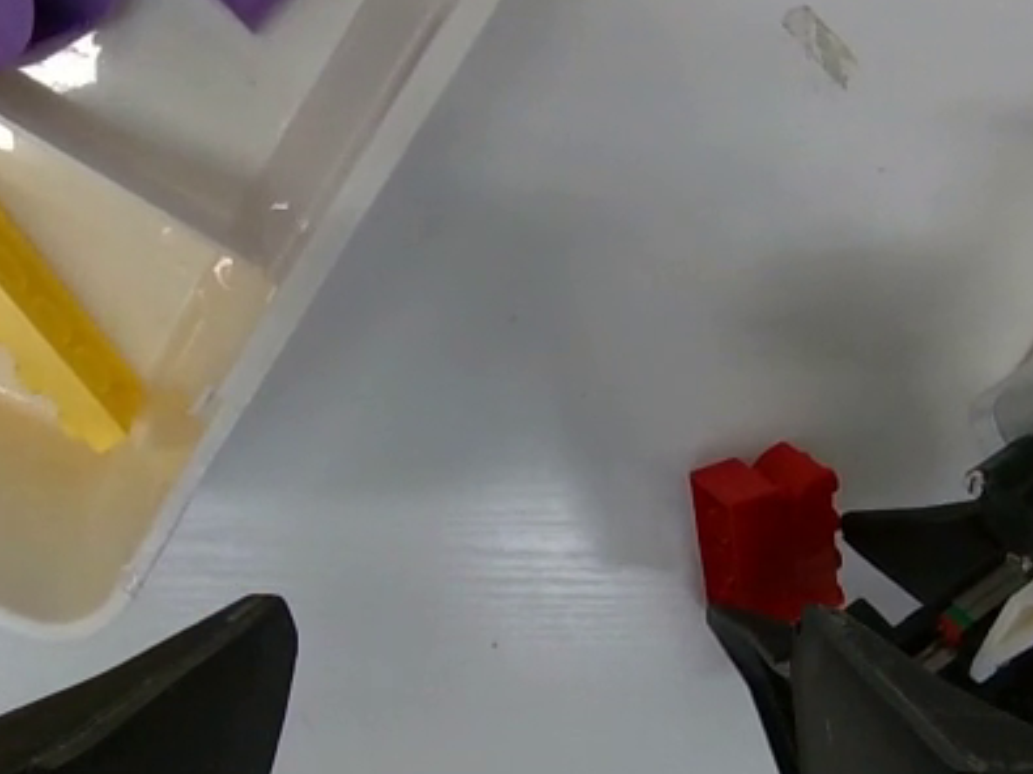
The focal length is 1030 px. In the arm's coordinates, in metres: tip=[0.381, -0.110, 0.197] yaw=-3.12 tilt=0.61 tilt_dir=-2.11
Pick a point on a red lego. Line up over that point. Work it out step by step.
Red lego: at (767, 532)
Going straight down, the gripper lands at: (340, 352)
Error right in the image ≈ 0.136 m
Error up in the image ≈ -0.067 m
Image right, in the arm's axes = (cos(yaw), sin(yaw)) = (cos(-3.12), sin(-3.12)) = (-1.000, -0.022)
Image up, in the arm's axes = (-sin(yaw), cos(yaw)) = (0.022, -1.000)
Move = error right × image right + error up × image up = 0.136 × (-1.000, -0.022) + (-0.067) × (0.022, -1.000) = (-0.137, 0.064) m
New position = tip + move = (0.381, -0.110) + (-0.137, 0.064) = (0.244, -0.046) m
Distance to move = √((-0.137)² + 0.064²) = 0.151 m
Lined up before the move (within 0.02 m)? 0.151 ≥ 0.02, so no
